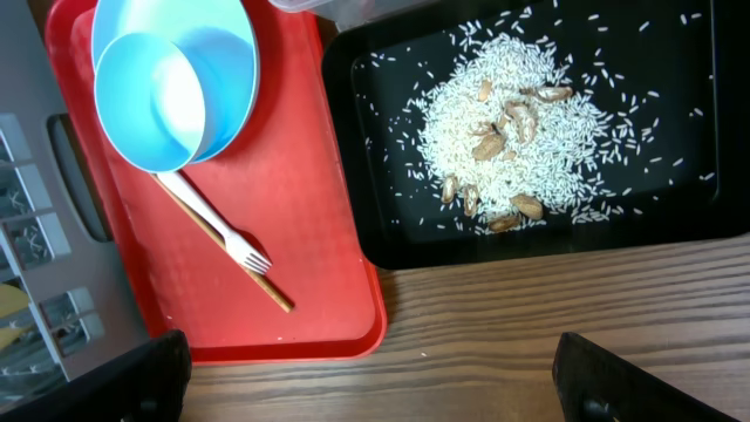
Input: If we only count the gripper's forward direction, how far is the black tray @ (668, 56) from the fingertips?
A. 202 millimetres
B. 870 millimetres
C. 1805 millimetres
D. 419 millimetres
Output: A. 202 millimetres
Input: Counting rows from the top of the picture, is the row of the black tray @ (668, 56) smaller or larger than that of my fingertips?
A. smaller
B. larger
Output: A. smaller
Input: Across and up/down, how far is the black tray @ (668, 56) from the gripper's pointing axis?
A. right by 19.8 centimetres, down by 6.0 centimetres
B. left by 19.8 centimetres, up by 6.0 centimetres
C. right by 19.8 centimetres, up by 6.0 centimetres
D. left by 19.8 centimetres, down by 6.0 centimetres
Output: C. right by 19.8 centimetres, up by 6.0 centimetres
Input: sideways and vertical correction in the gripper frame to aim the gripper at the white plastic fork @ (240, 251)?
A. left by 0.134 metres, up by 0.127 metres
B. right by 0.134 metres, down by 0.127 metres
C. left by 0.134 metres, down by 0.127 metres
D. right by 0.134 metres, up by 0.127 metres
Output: C. left by 0.134 metres, down by 0.127 metres
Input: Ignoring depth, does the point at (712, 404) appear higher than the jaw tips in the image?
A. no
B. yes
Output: A. no
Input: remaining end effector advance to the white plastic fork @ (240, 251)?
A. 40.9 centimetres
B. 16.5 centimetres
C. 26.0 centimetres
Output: C. 26.0 centimetres
